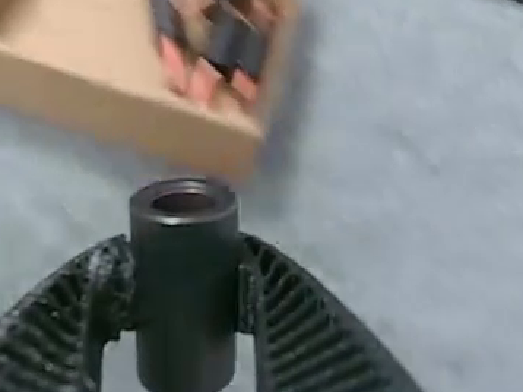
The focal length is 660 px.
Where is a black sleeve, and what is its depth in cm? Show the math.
Location: (186, 288)
Edge pixels: (134, 285), (238, 291)
Size in the image = sqrt((238 - 134)^2 + (291 - 285)^2) = 104 px
Real size: about 1.7 cm
Depth = focal length * real size / size in the image = 660 * 1.7 / 104 = 10.8 cm
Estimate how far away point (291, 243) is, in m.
0.30
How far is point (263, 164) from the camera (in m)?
0.32
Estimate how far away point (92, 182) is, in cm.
29.8
